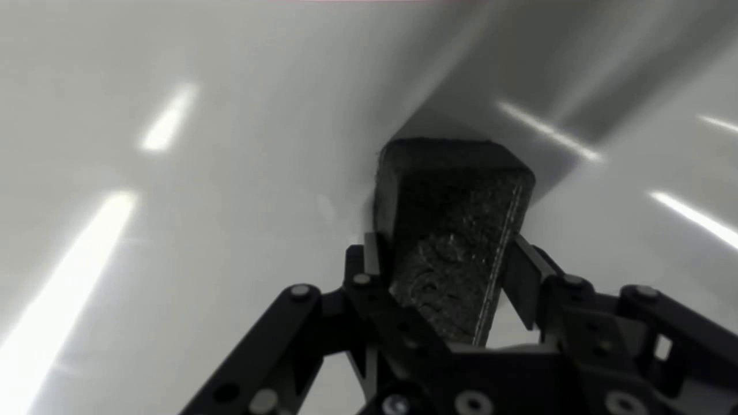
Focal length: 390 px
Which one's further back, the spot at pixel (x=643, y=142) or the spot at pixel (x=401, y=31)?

the spot at pixel (x=643, y=142)

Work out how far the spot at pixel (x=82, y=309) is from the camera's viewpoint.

7.6 inches

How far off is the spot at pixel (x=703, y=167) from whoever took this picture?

7.4 inches

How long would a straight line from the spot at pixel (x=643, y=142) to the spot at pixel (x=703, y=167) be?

1.4 inches

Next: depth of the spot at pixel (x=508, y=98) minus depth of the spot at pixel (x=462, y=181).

1.1 inches

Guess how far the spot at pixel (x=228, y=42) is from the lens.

5.7 inches

